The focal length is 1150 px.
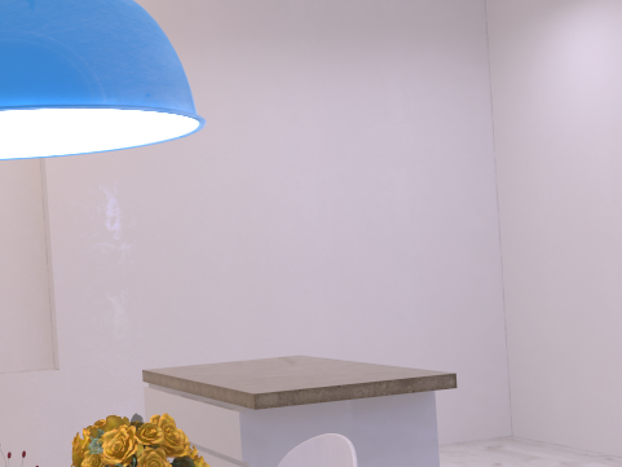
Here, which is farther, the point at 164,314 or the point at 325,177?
the point at 325,177

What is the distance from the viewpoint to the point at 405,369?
147 inches

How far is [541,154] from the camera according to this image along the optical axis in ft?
23.7

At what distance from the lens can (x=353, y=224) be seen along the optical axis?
23.7 feet

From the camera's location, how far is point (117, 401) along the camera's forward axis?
21.5 ft

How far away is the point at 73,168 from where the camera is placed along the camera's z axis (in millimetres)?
6512

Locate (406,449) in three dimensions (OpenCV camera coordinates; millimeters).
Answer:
(294, 668, 3574)

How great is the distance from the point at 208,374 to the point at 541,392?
3.84 metres

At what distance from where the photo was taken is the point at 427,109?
294 inches

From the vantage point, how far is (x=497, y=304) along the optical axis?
762 cm

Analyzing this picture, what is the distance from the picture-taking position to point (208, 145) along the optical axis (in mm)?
6863

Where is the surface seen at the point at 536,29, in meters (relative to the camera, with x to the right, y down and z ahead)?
(1.34, -1.23, 7.22)

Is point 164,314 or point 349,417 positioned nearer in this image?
point 349,417

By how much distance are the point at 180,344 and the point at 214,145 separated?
1.21 meters

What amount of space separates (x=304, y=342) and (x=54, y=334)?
154 centimetres

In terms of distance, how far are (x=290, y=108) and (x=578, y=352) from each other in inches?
88.5

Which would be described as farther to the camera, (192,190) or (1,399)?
(192,190)

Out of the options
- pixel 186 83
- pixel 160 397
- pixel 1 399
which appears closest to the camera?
pixel 186 83

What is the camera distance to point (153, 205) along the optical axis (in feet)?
22.0

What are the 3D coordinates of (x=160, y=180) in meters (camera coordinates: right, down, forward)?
(-0.88, -0.31, 6.73)

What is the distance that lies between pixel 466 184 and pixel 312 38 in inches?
54.4

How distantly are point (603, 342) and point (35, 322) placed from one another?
10.7ft

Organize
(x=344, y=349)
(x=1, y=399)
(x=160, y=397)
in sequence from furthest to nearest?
(x=344, y=349) → (x=1, y=399) → (x=160, y=397)
